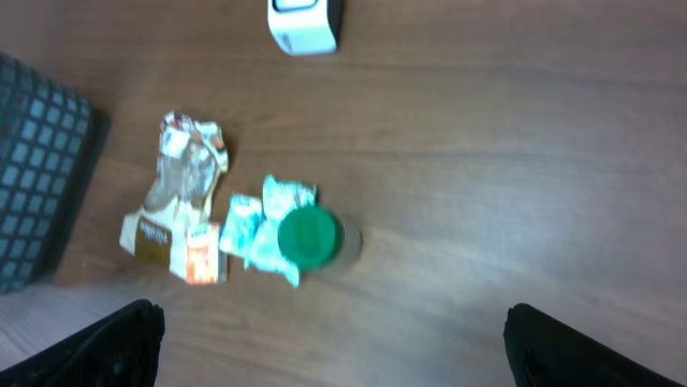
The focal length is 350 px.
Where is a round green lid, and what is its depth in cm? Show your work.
Pixel: (311, 230)
Edge pixels: (285, 217), (334, 256)
Apparent size = √((334 − 285)² + (256 − 217)²) = 63 px
True size ≈ 6.7 cm
Depth = focal length × true size ÷ apparent size = 350 × 6.7 ÷ 63 = 37.2 cm
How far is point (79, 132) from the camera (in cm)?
59.3
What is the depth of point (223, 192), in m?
0.512
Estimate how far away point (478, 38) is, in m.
0.421
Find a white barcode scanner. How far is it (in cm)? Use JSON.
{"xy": [304, 20], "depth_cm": 45.1}
